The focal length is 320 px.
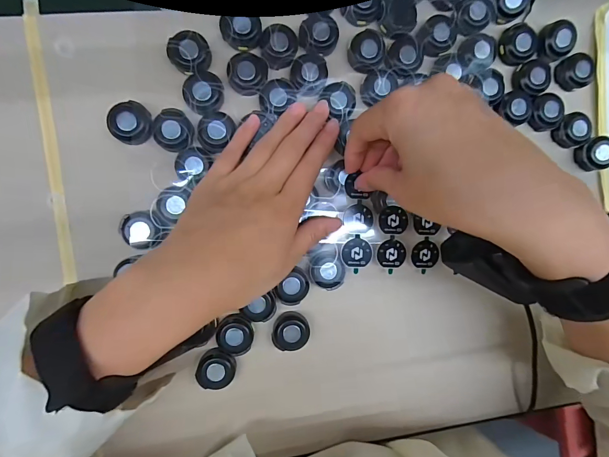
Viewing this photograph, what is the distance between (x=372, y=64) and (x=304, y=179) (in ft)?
0.37

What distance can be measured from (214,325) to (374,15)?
0.28m

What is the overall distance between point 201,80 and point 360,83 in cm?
12.4

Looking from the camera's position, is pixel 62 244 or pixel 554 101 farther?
pixel 554 101

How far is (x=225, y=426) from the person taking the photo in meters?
0.26

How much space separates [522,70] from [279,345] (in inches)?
12.03

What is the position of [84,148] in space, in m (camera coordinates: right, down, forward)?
(-0.175, -0.063, 0.251)

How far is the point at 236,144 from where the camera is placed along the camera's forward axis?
23.2cm

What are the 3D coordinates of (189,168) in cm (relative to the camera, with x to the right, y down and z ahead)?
(-8.6, -4.5, 23.8)

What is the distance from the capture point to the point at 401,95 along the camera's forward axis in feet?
0.55

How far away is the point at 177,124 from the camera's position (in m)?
0.24

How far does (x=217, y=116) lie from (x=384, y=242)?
0.16 meters

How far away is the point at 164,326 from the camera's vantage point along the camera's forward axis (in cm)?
16.3

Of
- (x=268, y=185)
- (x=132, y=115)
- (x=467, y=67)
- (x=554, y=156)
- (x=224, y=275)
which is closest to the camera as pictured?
(x=224, y=275)

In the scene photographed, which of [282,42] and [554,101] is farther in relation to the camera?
[554,101]

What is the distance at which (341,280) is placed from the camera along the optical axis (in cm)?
25.8

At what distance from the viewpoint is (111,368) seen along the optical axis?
0.16 meters

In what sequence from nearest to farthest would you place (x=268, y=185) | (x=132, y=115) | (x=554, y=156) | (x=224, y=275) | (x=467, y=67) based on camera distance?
1. (x=224, y=275)
2. (x=268, y=185)
3. (x=132, y=115)
4. (x=467, y=67)
5. (x=554, y=156)

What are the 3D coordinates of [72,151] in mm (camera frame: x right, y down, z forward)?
(-180, -60, 245)

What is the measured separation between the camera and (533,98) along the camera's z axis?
0.27m

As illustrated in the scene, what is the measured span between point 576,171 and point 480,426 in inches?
30.04

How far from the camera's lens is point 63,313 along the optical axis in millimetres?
171

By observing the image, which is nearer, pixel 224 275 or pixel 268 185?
pixel 224 275
